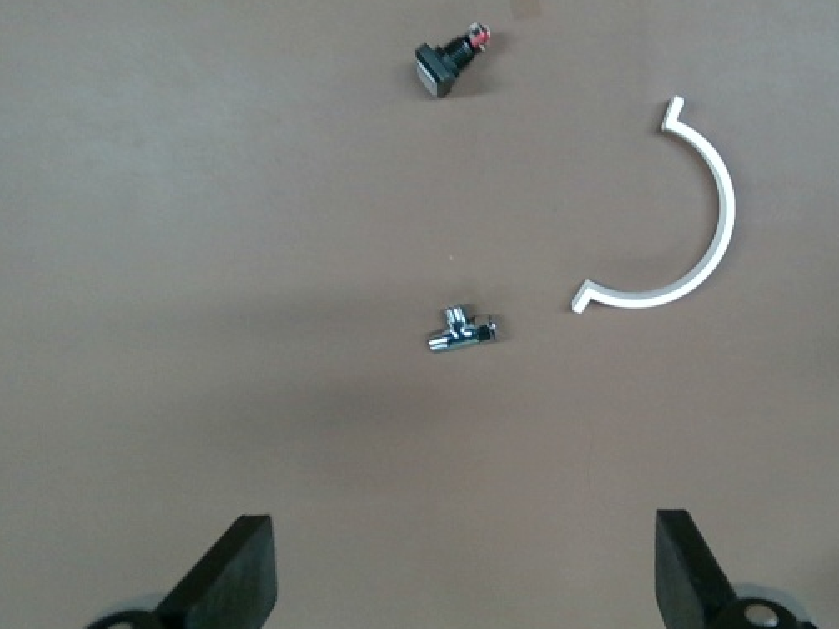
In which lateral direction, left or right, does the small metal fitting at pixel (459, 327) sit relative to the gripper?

left

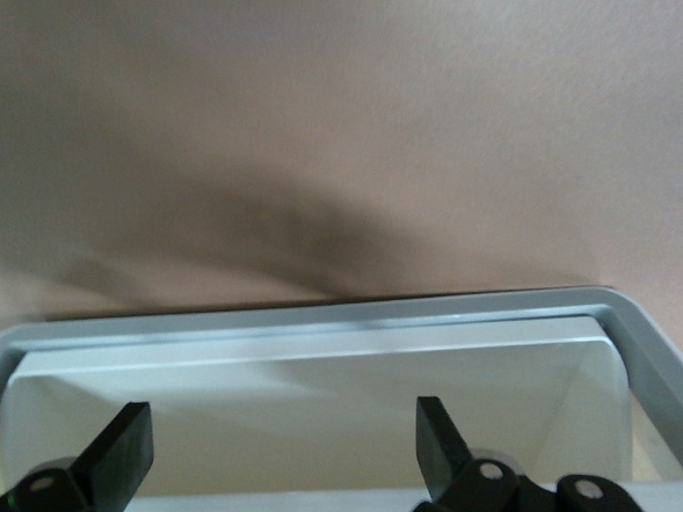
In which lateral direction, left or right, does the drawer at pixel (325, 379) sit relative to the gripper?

right

